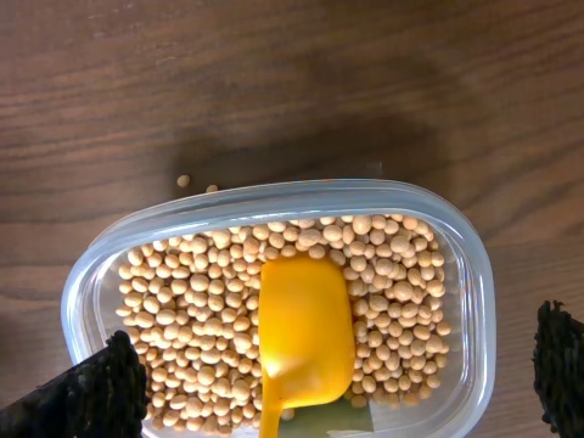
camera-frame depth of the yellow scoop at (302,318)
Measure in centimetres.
about 15.6 centimetres
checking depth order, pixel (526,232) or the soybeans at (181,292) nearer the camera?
the soybeans at (181,292)
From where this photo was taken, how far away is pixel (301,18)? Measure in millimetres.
about 189 millimetres
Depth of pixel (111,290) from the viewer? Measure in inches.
about 6.5 inches
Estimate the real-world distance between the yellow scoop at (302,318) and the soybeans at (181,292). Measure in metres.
about 0.052 metres
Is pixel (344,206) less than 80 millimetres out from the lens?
no
